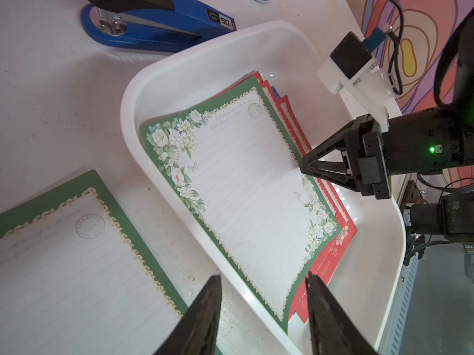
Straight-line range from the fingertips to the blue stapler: 248 millimeters.
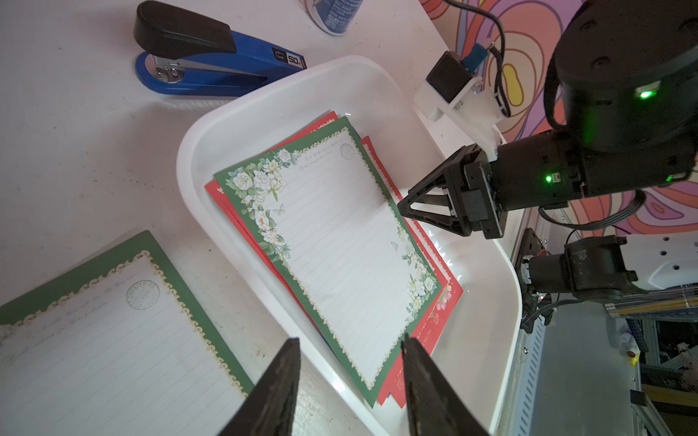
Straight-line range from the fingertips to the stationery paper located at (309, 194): 192 millimeters.
